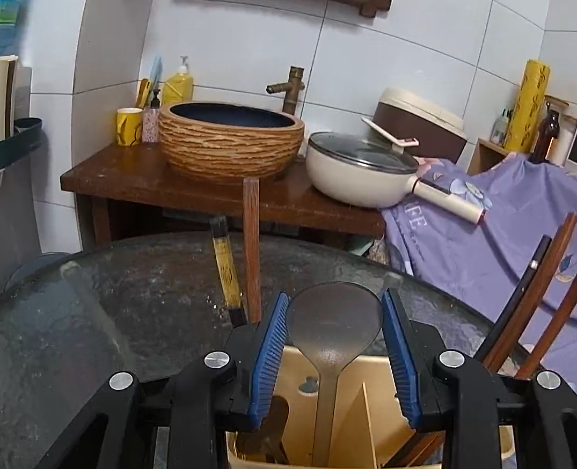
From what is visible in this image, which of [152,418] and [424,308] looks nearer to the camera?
[152,418]

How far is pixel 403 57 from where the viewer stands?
0.960 meters

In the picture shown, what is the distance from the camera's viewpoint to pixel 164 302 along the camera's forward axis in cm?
39.5

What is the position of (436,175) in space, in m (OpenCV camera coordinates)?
(0.370, -0.147, 0.763)

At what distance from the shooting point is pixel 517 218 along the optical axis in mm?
729

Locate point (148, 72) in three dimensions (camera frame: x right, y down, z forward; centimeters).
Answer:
(-49.7, -53.4, 95.9)

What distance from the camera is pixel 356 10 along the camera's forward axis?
88.2 cm

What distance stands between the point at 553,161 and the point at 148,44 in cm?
140.2

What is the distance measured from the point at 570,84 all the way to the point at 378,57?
0.732 m

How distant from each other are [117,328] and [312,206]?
0.503 m

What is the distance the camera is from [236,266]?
49.4 centimetres

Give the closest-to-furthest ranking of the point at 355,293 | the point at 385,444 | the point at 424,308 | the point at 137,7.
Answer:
the point at 355,293 < the point at 385,444 < the point at 424,308 < the point at 137,7

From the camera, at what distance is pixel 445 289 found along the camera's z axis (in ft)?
2.200

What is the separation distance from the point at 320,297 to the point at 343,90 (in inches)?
40.69

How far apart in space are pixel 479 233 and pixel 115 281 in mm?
730

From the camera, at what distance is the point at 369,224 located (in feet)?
2.400

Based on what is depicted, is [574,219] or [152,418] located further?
[574,219]

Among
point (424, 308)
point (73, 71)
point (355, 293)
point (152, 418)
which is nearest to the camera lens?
point (152, 418)

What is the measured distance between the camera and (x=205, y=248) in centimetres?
52.3

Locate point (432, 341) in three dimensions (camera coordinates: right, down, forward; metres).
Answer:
(0.041, 0.032, 0.086)

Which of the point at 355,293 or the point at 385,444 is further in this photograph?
the point at 385,444

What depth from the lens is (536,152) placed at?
0.804m

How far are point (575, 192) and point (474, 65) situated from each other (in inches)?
24.52
